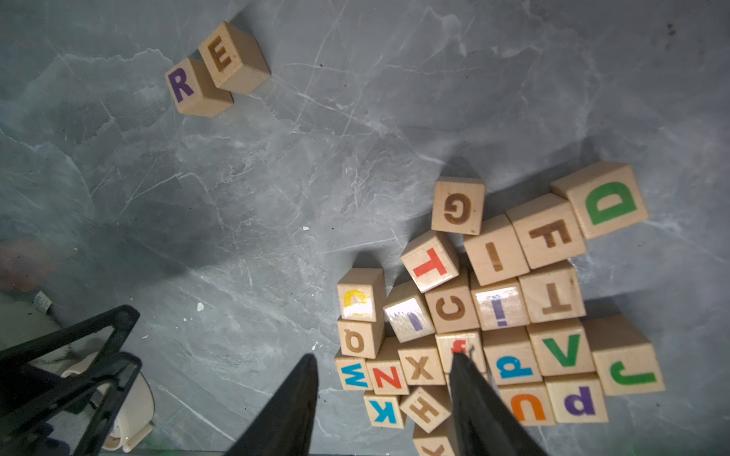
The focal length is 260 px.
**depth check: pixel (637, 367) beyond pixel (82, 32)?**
no

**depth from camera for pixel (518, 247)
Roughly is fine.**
150mm

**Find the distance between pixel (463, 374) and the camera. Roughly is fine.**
79mm

